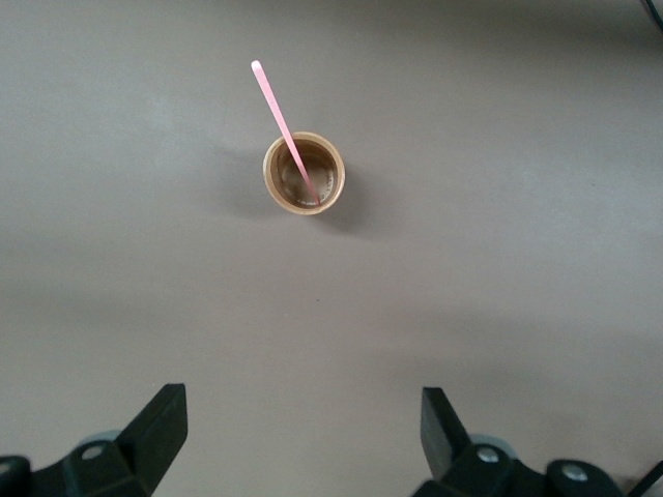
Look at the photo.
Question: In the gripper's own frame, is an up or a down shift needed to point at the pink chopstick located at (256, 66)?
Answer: up

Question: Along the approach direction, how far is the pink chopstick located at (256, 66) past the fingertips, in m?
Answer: approx. 0.169 metres

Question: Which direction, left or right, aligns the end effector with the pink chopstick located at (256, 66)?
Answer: left

